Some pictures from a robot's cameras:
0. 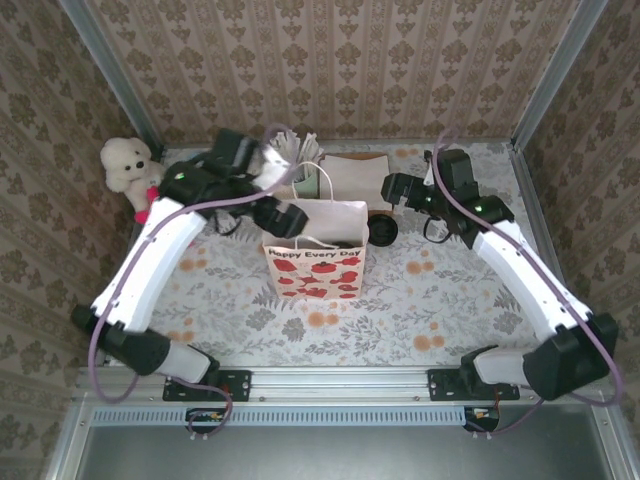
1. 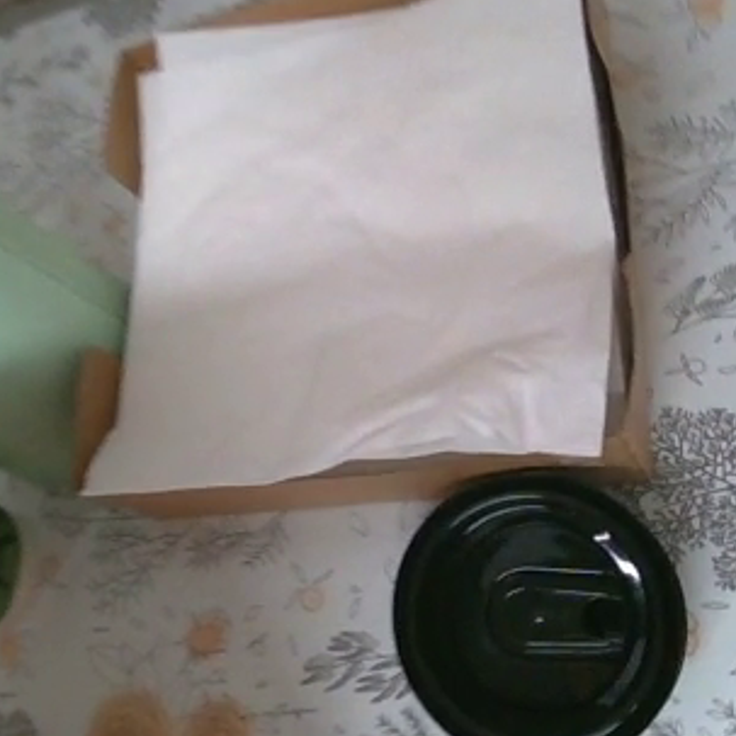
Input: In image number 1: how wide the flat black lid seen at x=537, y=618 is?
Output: 0.088 m
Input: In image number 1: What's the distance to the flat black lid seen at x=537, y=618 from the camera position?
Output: 0.308 m
